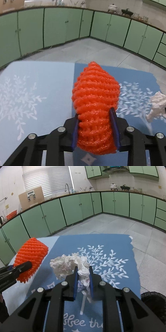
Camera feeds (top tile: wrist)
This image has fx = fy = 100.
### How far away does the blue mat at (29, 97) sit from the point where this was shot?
0.21 m

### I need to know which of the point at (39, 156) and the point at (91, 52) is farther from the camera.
The point at (91, 52)

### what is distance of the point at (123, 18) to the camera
1.68 m

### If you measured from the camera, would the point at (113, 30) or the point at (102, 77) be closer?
The point at (102, 77)

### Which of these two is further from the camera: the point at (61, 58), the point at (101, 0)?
The point at (101, 0)

